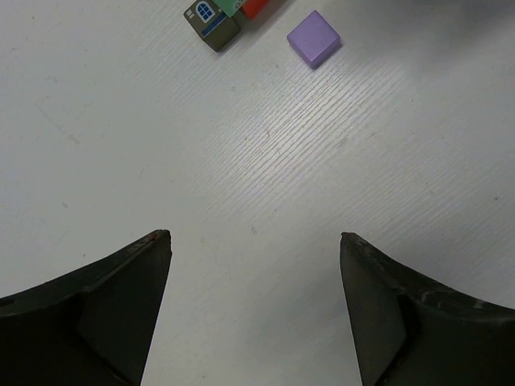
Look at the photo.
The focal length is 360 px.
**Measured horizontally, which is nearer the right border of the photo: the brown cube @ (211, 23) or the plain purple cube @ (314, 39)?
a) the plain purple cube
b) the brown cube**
a) the plain purple cube

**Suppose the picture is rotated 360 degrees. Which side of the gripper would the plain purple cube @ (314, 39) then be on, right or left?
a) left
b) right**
b) right

